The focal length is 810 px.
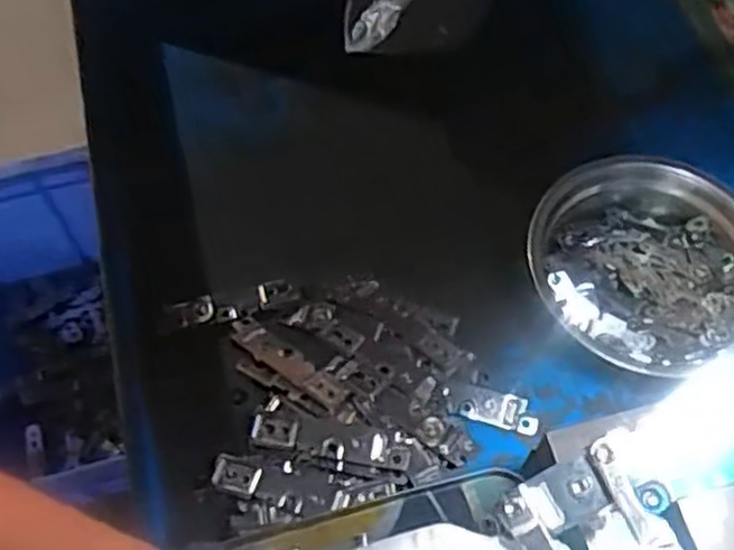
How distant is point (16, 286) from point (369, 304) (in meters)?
0.658

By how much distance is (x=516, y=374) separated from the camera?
479 mm

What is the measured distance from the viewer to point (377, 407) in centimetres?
45.6

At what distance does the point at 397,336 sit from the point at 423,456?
0.080 metres

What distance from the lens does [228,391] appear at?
1.565 feet

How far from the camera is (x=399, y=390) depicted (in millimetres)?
464

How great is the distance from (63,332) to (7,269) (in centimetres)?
10.2

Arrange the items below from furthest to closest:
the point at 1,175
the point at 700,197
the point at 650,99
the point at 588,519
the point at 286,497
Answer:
the point at 1,175 > the point at 650,99 > the point at 700,197 > the point at 286,497 > the point at 588,519

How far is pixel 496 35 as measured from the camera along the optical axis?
0.664 metres

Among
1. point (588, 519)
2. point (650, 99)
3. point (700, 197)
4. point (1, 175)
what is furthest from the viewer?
point (1, 175)

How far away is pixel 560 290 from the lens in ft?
1.599

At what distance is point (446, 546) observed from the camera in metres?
0.268

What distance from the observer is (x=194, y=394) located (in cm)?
47.7

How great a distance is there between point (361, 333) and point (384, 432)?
71 millimetres

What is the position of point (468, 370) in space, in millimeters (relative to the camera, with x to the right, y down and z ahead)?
(61, 57, 481)

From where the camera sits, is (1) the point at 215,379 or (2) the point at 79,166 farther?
(2) the point at 79,166

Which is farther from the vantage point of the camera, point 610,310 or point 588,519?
point 610,310

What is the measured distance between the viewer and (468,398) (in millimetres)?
470

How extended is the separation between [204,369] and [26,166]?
55.3 cm

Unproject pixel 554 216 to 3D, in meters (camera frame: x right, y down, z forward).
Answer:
(0.116, -0.036, 0.493)

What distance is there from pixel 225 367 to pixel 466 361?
5.66 inches

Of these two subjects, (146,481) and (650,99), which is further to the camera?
(650,99)

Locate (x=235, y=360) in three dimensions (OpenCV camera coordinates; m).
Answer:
(-0.078, 0.051, 0.487)
